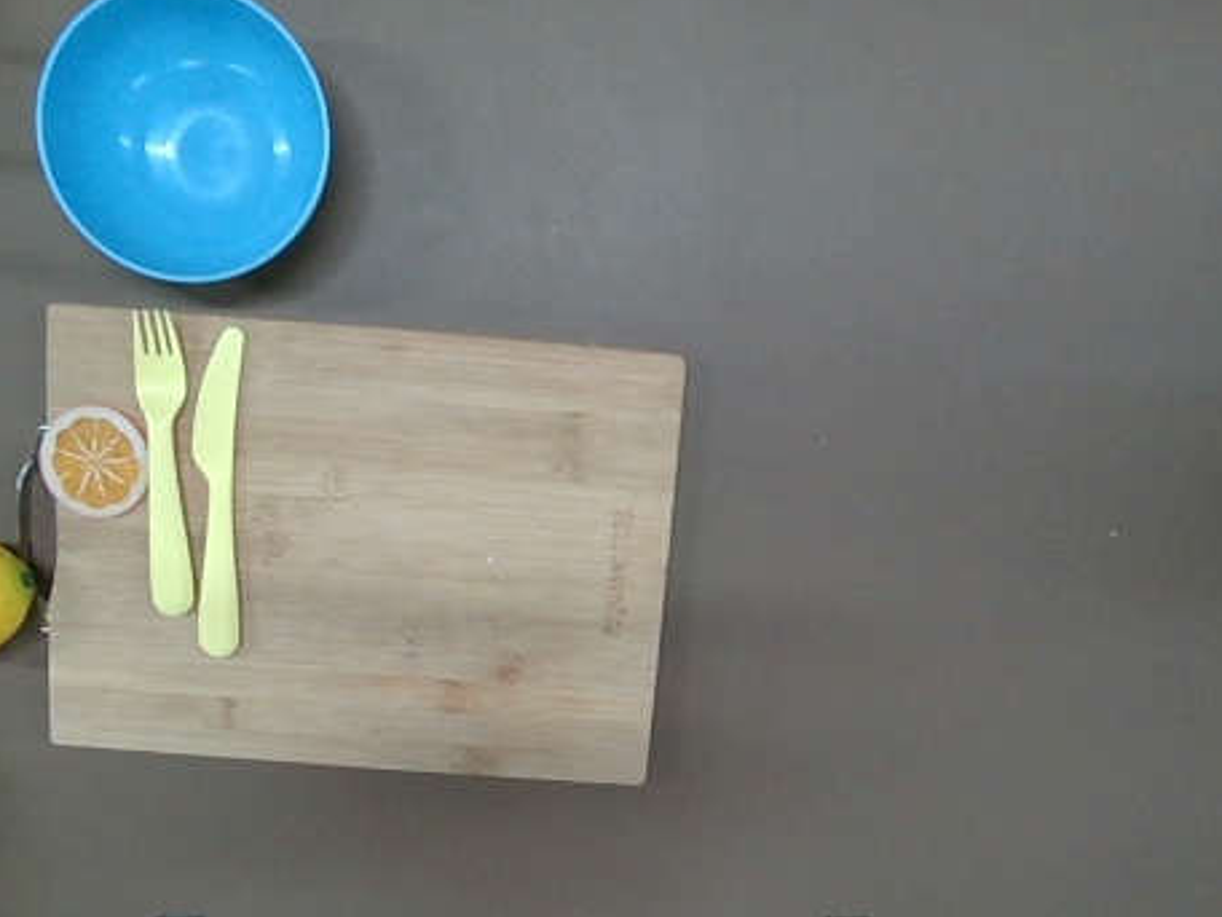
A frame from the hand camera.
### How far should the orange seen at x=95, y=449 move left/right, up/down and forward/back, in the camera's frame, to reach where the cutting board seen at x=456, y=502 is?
7.3 inches to the right / 1.1 inches down / 0.6 inches forward

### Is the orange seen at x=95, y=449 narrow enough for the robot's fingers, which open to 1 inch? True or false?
false

